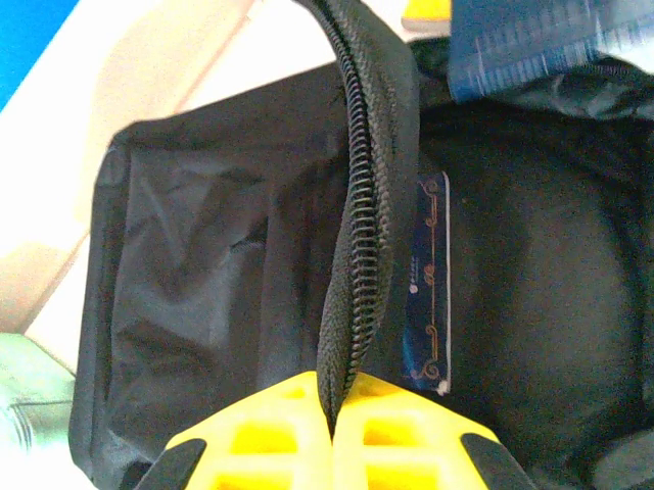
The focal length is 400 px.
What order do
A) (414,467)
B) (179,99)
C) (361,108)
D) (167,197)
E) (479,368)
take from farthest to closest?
(179,99) → (167,197) → (479,368) → (361,108) → (414,467)

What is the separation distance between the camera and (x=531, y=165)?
0.264 m

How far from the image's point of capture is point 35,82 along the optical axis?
38.8 cm

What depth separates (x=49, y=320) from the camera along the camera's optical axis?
19.07 inches

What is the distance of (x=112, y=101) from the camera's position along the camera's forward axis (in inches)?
17.51

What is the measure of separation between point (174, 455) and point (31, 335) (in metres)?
0.555

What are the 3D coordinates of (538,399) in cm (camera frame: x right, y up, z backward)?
(11.6, -8.6, -21.9)

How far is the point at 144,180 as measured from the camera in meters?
0.304

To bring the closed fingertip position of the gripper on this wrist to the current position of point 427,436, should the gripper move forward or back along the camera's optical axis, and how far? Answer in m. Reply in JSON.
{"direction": "back", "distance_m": 0.026}

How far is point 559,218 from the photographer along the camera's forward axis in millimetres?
247

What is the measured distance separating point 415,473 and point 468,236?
222mm

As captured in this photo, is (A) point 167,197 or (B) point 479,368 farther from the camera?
(A) point 167,197

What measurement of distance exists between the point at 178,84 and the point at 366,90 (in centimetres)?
47.3

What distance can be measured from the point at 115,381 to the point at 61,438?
0.404 ft

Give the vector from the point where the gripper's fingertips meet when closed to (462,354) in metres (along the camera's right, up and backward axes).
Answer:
(0.080, -0.032, -0.148)

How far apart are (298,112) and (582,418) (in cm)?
25.1

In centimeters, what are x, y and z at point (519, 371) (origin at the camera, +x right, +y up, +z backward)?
(10.9, -7.2, -22.7)

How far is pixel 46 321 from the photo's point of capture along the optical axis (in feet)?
1.596

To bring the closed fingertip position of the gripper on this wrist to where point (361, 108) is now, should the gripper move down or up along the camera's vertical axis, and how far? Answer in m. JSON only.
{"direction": "up", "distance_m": 0.062}

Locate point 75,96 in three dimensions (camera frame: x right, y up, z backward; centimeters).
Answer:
(-26.5, 15.5, -41.7)

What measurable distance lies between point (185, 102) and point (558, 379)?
479 millimetres

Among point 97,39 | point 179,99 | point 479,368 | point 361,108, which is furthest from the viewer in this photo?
point 179,99

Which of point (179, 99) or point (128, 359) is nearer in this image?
point (128, 359)

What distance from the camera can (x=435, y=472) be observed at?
0.059m

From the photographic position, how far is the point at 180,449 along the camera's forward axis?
0.061 m

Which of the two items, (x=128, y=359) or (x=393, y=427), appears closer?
(x=393, y=427)

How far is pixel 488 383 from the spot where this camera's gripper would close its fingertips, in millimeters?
172
